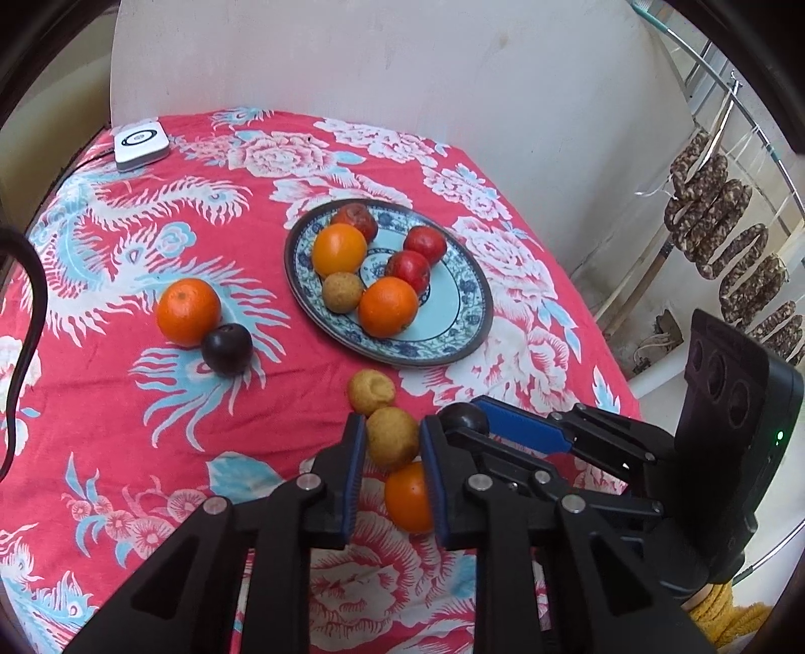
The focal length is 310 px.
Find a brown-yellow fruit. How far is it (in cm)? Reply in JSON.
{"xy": [392, 432], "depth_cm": 12.7}
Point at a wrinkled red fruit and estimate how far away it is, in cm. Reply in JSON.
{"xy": [409, 266], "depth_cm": 18.1}
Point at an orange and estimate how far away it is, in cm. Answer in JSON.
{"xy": [188, 310], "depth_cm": 12.2}
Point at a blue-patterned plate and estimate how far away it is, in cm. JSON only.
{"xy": [451, 323], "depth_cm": 20.7}
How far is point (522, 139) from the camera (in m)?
0.45
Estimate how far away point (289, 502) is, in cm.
7.0
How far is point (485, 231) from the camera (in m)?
0.31
